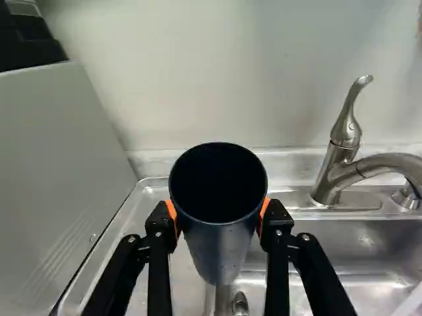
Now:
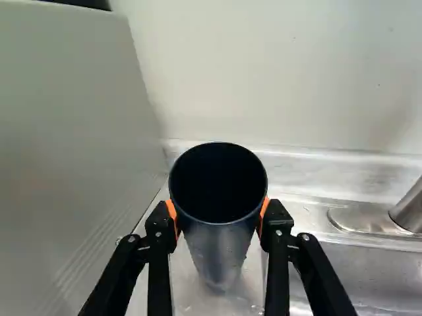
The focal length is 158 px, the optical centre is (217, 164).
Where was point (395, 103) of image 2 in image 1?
[303, 107]
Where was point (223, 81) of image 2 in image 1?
[171, 101]
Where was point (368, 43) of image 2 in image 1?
[272, 66]
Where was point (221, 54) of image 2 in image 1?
[165, 81]
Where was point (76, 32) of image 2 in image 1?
[42, 84]
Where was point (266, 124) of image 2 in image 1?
[212, 132]
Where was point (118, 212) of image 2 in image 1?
[90, 214]
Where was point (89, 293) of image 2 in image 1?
[70, 276]
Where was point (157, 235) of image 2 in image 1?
on the gripper
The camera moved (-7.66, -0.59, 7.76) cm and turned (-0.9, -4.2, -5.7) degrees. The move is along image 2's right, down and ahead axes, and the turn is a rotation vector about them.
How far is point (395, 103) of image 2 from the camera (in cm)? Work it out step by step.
Same point in image 1: (303, 107)
Lens distortion: too large to triangulate
Depth by eye ≈ 26.7 cm
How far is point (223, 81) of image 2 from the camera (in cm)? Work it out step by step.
Same point in image 1: (171, 101)
Lens distortion: small
Without the rotation = (171, 101) rotated by (0.9, 4.2, 5.7) degrees = (190, 96)
Parallax in x = 190 − 223 = -33 px
Pixels from centre = 190 − 217 = -27 px
Depth = (focal length × move right − pixels from centre × move ahead) / parallax = (158 × (-7.66) − (-27) × 7.76) / (-33) = (-1210.28 − (-209.52)) / (-33) = -1000.76 / (-33) = 30.3 cm
